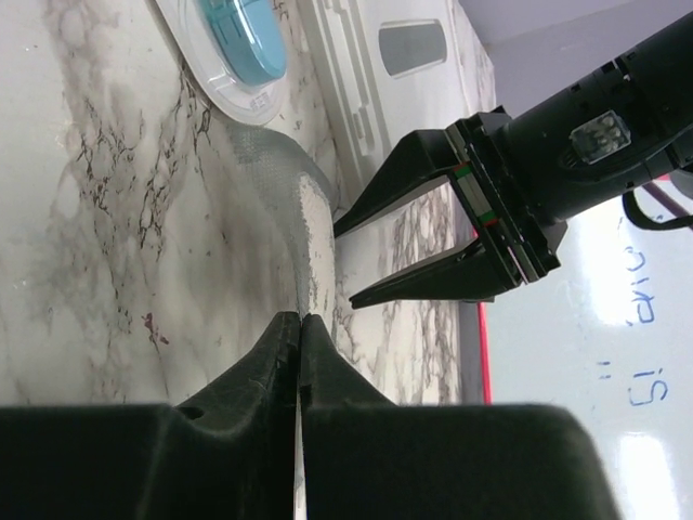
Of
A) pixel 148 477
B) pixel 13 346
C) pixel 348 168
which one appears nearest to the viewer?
pixel 148 477

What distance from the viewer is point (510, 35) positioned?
75.8 cm

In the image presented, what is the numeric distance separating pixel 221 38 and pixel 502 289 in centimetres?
16.4

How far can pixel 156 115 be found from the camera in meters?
0.169

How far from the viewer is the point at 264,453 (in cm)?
6.3

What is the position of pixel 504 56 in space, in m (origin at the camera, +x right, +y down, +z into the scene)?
(0.253, -0.328, 0.772)

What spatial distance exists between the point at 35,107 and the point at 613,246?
53.7 centimetres

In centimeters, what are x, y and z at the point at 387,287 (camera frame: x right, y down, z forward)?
(2.0, 1.4, 24.2)

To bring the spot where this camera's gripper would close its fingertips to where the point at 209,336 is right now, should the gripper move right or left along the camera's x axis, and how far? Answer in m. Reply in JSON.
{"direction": "left", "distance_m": 0.041}

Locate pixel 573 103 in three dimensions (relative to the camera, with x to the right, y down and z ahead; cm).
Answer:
(9.9, -6.9, 21.2)

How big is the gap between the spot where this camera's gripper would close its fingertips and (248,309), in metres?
0.065

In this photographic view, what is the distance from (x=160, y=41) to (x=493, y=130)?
151 millimetres

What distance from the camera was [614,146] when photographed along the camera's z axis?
0.665ft

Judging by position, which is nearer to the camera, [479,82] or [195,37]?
[195,37]

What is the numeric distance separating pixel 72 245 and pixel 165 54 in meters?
0.083

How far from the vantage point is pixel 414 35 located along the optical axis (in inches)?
14.92

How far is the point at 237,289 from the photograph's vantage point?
20.2cm

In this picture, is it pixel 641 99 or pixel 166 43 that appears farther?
pixel 641 99

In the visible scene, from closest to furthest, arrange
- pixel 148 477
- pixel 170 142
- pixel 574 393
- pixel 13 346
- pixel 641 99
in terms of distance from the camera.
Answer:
pixel 148 477 → pixel 13 346 → pixel 170 142 → pixel 641 99 → pixel 574 393

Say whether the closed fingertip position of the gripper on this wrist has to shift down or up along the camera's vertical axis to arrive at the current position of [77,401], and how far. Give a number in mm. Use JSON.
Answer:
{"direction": "down", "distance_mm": 23}

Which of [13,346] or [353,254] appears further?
[353,254]

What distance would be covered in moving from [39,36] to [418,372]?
1.076ft

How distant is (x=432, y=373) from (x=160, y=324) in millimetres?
290

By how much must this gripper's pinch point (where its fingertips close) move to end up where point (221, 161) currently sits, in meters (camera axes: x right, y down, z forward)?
(-0.039, -0.062, 0.050)

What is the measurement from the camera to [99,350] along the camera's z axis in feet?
0.471

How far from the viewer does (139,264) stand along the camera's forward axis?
159mm

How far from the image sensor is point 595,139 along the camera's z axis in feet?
0.674
